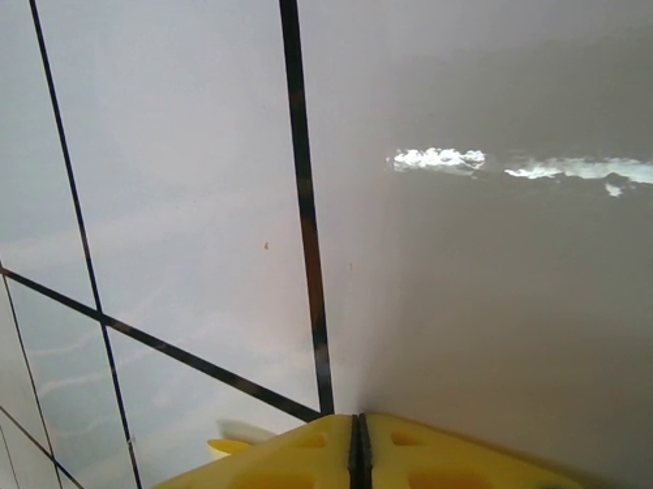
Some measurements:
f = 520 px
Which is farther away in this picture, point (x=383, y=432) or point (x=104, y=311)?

point (x=104, y=311)

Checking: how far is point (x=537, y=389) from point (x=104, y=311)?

137 mm

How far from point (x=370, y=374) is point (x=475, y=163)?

42 mm

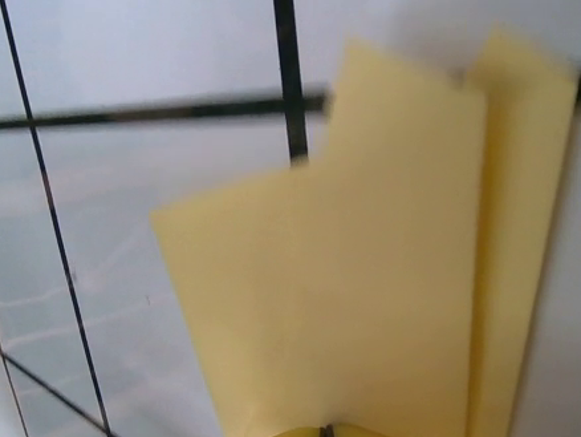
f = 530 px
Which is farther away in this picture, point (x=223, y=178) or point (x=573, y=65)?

point (x=223, y=178)

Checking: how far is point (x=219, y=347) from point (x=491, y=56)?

77 mm

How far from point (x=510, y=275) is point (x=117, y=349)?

119 mm

